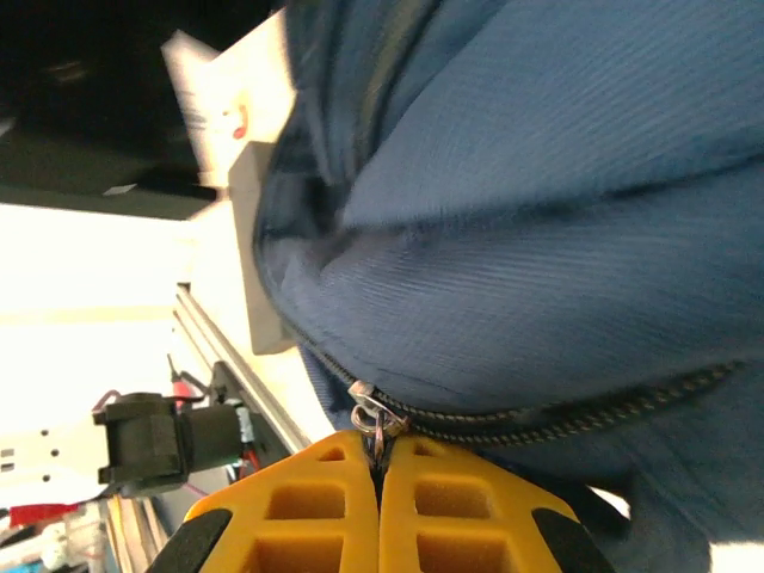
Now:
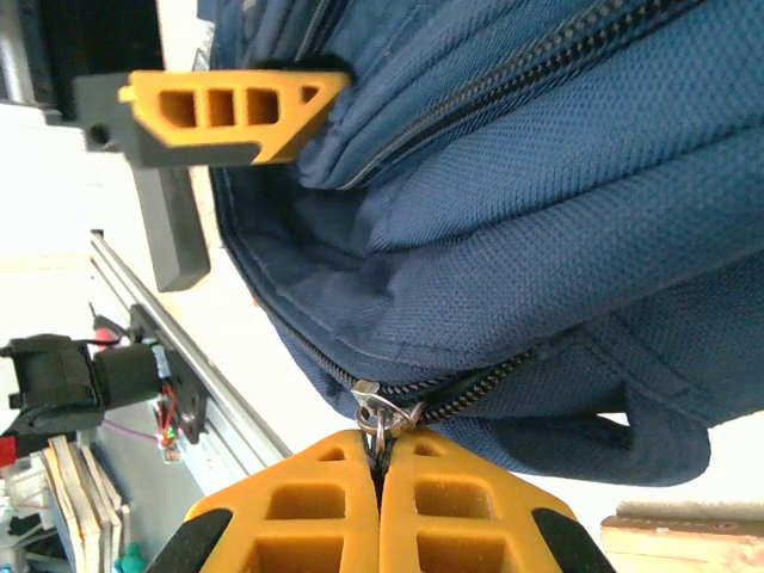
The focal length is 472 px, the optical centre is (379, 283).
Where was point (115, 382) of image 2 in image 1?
[199, 446]
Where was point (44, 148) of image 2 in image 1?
hidden
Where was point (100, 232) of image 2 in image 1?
[187, 285]
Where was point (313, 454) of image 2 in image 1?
on the gripper
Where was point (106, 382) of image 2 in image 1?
[191, 446]
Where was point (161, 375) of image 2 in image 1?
[244, 439]
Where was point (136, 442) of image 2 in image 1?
hidden
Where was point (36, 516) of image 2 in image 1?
[85, 564]
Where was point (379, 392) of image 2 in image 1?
moved
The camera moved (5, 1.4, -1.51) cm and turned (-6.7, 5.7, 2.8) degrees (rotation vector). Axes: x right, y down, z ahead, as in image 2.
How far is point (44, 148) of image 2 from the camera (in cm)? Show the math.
In image 1: hidden, so can't triangulate
Depth ~ 62.4 cm
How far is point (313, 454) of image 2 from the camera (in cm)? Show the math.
In image 1: it moves with the camera, so can't triangulate
Depth ~ 7.9 cm
